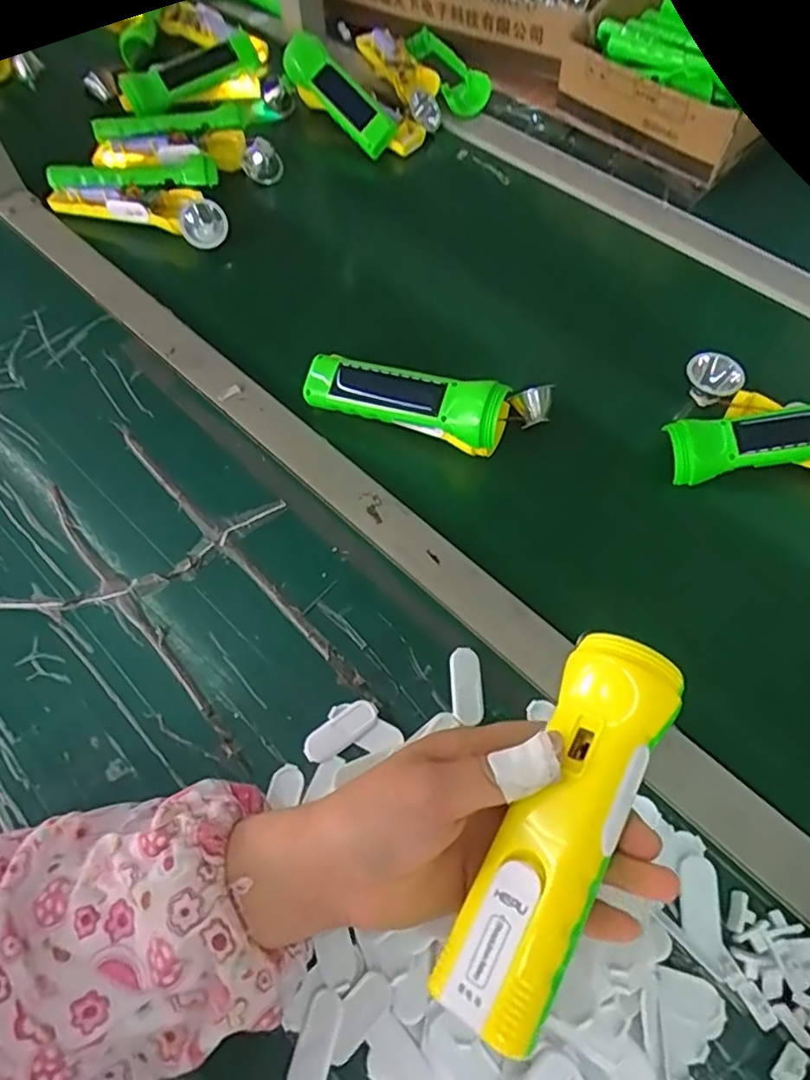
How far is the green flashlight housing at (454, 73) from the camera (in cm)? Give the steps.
Edges: (422, 27), (481, 112)
Actual size ≈ 12.3 cm
Size in the image = sqrt((481 - 422)^2 + (112 - 27)^2) = 103 px
Focal length ≈ 620 px
Distance = focal length * actual size / size in the image = 620 * 12.3 / 103 = 74.0 cm
